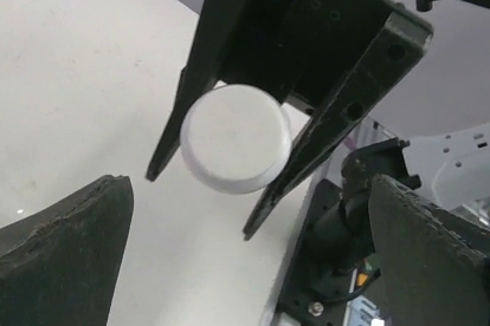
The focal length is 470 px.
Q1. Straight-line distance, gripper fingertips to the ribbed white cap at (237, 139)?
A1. Approx. 0.044 meters.

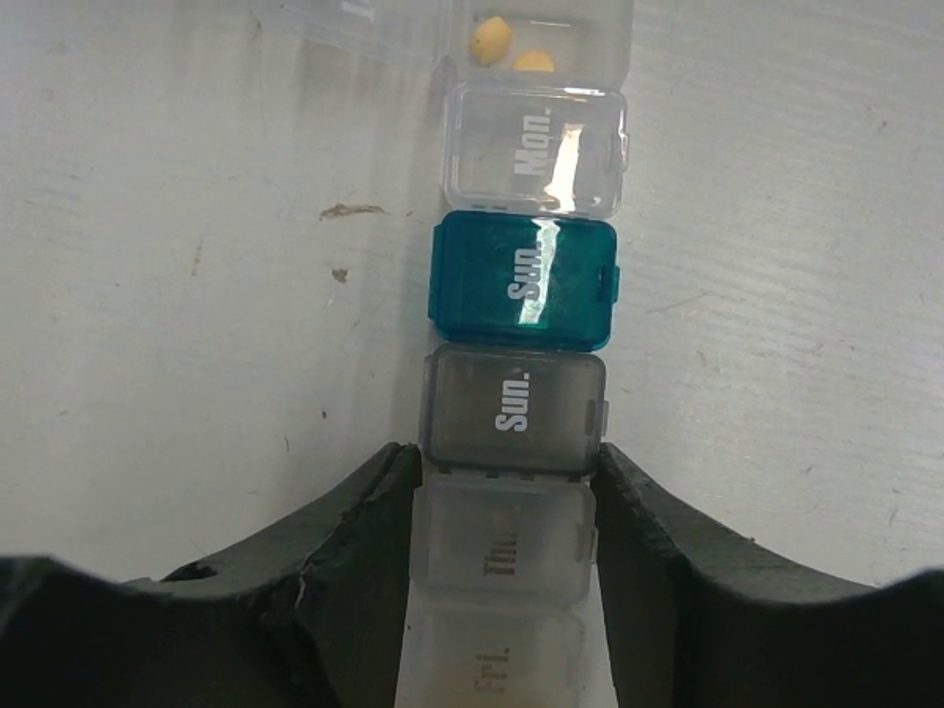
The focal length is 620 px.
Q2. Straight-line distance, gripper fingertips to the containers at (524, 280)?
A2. Approx. 0.044 meters.

